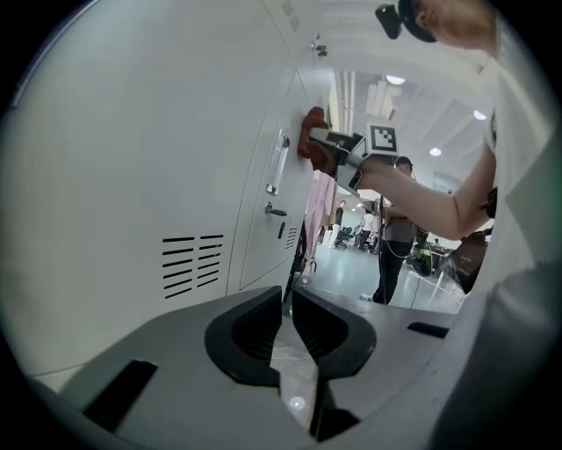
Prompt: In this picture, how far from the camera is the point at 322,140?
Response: Roughly 9.6 inches.

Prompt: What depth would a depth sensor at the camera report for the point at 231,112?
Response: Estimated at 4.1 inches.

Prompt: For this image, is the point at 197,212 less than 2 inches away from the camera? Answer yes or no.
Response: No.

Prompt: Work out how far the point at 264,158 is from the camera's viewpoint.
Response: It's 6.9 inches away.

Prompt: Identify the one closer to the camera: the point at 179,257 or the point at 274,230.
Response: The nearer one is the point at 179,257.

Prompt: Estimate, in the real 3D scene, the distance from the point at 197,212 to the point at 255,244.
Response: The distance is about 4.6 inches.

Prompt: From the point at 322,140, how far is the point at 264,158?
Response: Just about 6.0 inches.

